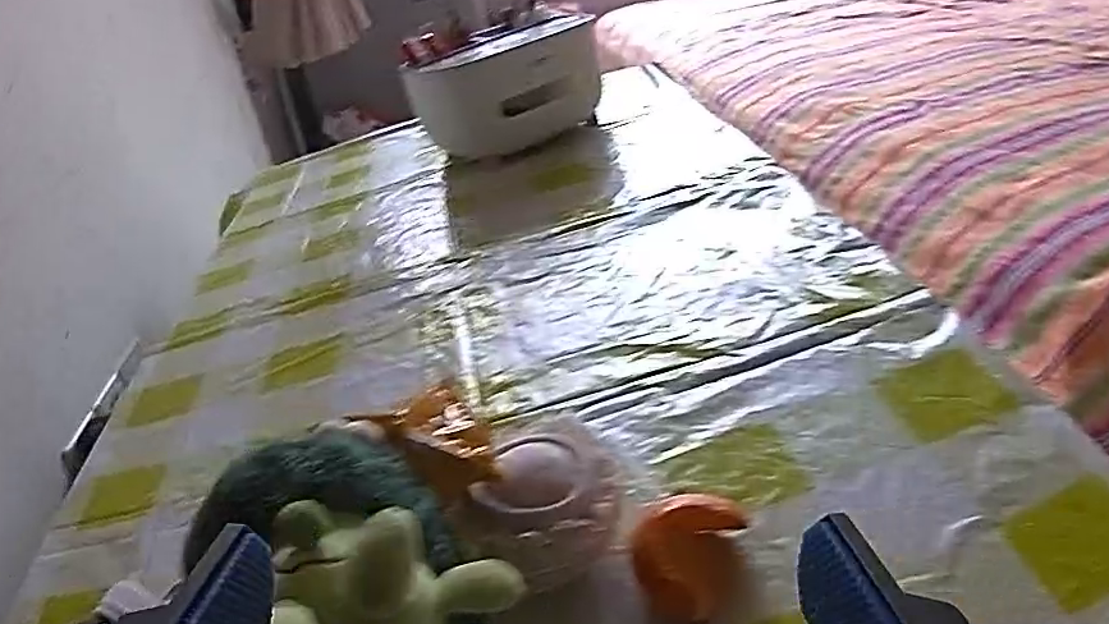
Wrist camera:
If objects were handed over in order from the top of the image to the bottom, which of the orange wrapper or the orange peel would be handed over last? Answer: the orange peel
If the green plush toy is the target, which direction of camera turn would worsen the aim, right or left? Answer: right
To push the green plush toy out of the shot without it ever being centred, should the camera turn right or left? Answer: right
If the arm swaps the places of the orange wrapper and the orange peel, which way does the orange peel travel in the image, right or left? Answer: left
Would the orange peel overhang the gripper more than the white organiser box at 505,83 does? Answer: no
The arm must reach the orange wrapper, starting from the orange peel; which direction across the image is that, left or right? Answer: left
